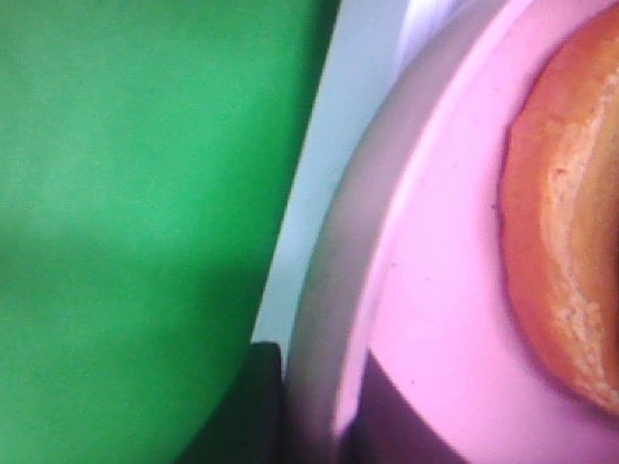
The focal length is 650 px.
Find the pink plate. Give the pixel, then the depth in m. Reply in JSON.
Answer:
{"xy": [434, 293], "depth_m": 0.140}

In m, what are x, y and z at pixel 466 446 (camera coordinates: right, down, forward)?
(0.036, 0.049, 0.151)

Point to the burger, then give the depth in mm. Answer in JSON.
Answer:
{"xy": [602, 215], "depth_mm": 131}

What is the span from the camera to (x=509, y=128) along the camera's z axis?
0.14 metres

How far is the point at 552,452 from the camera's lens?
168mm

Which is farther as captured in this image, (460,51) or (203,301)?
(203,301)

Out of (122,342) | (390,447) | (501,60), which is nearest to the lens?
(390,447)

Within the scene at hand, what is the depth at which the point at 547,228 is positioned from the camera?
13.1 cm

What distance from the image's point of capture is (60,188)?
0.496 feet

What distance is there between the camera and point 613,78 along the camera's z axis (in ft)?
0.41

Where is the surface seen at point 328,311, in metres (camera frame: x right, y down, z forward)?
(0.003, 0.011, 0.092)

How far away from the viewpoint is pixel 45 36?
0.14m

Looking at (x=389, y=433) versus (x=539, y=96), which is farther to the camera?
(x=539, y=96)

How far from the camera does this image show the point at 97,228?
0.16m

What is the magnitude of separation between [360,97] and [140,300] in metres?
0.08

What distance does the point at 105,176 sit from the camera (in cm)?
15.8

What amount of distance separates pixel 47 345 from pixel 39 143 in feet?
0.16

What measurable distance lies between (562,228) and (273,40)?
3.57 inches

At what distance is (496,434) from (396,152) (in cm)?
9.3
